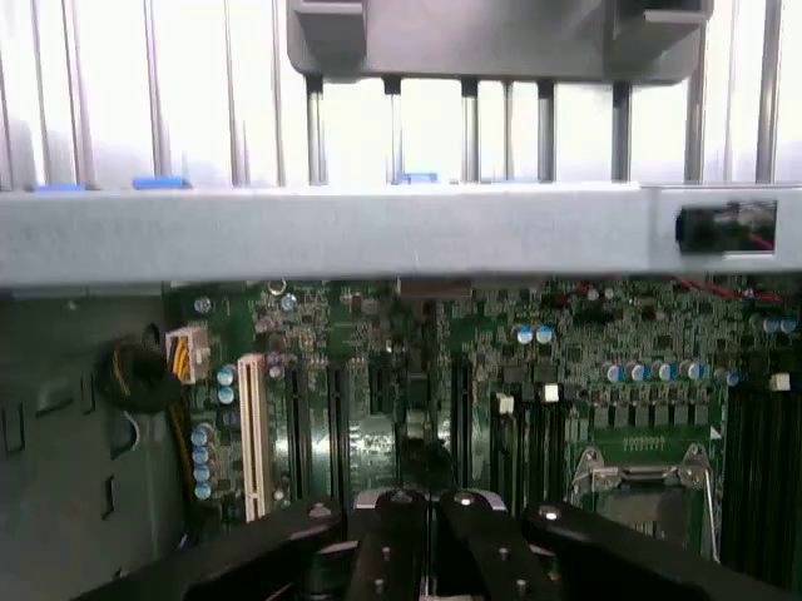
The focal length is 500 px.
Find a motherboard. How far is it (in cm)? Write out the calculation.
Position in the image: (583, 391)
Edges: (193, 422), (731, 416)
Apparent size = √((731 - 193)² + (422 - 416)²) = 538 px
Actual size ≈ 27.6 cm
Distance = focal length · actual size / apparent size = 500 · 27.6 / 538 = 25.7 cm
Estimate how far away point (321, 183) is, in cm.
25.3
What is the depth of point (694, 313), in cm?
24.8
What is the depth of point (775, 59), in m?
0.257
